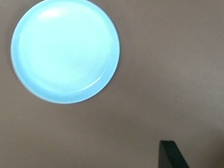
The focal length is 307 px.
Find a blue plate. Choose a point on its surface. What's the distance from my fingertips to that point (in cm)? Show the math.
Where the fingertips would meet: pixel (68, 157), depth ≈ 16.4 cm
Blue plate: pixel (66, 48), depth ≈ 53.8 cm
Ahead = object depth - fingertip depth = 53.8 - 16.4 = 37.4 cm
Right of the fingertips ≈ -2.7 cm
Down from the fingertips ≈ -5.1 cm
Straight-line distance = sqrt(ahead^2 + right^2 + down^2) = sqrt(37.4^2 + (-2.7)^2 + (-5.1)^2) = 37.8 cm
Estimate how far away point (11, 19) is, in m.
0.536
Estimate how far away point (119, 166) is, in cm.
56.2
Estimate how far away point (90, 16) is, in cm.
53.2
